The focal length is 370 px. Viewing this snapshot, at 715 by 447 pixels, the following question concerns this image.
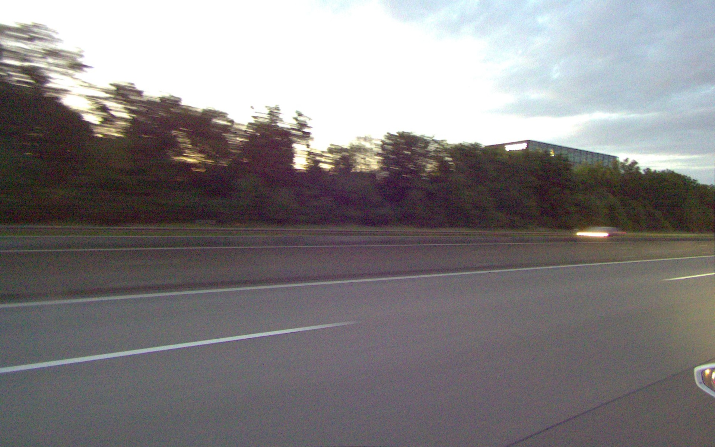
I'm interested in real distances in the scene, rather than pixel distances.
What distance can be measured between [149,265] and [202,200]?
27.5 metres

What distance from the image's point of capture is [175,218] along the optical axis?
3087 cm

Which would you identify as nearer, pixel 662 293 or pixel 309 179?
pixel 662 293

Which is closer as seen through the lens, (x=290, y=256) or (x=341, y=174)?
(x=290, y=256)

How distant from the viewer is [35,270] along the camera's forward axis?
6929 millimetres

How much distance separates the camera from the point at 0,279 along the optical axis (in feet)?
21.9

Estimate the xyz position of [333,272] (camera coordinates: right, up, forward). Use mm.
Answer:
(-722, -1202, 10007)

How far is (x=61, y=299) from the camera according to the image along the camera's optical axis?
6809mm

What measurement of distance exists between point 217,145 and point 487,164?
3884cm

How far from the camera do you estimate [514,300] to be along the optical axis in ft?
24.5

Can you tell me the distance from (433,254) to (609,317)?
6.09 m

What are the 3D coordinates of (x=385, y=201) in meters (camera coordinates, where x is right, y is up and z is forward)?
(3.05, 2.89, 44.73)

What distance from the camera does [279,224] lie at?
35.4 metres

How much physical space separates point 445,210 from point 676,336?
4325 cm

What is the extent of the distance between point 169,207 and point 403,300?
2834 centimetres

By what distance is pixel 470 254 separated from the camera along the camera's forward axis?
1288cm

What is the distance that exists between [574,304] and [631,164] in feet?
287

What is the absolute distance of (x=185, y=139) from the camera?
34204 millimetres

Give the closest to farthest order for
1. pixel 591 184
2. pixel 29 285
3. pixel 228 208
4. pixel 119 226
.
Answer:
1. pixel 29 285
2. pixel 119 226
3. pixel 228 208
4. pixel 591 184

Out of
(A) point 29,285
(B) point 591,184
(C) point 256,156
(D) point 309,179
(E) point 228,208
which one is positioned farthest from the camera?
(B) point 591,184

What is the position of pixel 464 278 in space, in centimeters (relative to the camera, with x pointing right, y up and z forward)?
(300, -145, 1054)

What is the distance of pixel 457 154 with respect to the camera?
5220cm
